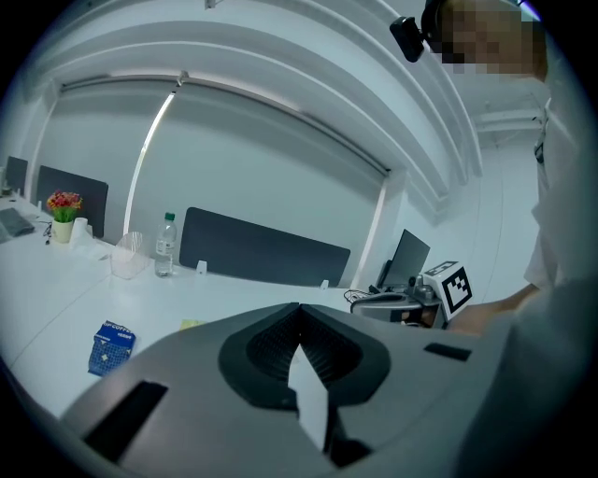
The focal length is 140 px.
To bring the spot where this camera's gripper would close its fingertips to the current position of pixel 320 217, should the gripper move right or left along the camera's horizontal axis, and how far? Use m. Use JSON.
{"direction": "right", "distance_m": 0.150}

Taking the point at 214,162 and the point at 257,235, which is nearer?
the point at 257,235

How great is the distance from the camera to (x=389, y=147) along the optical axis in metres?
0.868

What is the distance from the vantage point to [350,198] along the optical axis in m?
1.049

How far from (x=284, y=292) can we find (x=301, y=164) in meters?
0.765

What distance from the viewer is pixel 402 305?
169 millimetres

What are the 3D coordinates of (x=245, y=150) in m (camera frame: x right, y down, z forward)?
(-0.310, -0.500, 0.722)

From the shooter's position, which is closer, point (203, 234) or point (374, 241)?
point (203, 234)

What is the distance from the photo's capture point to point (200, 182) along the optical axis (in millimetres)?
668

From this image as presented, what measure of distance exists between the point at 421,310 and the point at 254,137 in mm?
1005

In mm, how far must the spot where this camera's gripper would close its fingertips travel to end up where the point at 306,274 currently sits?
591

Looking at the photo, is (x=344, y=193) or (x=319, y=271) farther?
(x=344, y=193)

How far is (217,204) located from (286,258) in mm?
502

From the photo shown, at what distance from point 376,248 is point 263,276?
0.967 meters

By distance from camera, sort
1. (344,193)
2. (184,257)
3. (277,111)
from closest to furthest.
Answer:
(184,257) → (277,111) → (344,193)

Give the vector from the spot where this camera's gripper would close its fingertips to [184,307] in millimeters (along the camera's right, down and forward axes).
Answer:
(-317, 141, 188)

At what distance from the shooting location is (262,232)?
557 mm

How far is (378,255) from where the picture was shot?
1073mm

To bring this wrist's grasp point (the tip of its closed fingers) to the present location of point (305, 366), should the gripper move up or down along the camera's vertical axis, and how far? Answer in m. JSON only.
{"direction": "down", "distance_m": 0.250}

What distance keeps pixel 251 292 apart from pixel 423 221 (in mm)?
1784

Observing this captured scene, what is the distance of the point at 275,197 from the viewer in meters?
0.839

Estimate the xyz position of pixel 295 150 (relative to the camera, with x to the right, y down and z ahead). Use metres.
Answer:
(-0.018, -0.551, 0.827)

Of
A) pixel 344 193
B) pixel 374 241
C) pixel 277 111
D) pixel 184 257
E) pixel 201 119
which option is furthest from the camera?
pixel 374 241

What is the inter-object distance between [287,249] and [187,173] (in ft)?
2.308

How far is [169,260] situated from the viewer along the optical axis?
36.7 cm

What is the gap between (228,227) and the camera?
19.77 inches

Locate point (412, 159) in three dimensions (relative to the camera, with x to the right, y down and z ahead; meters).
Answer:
(1.104, -0.750, 1.047)
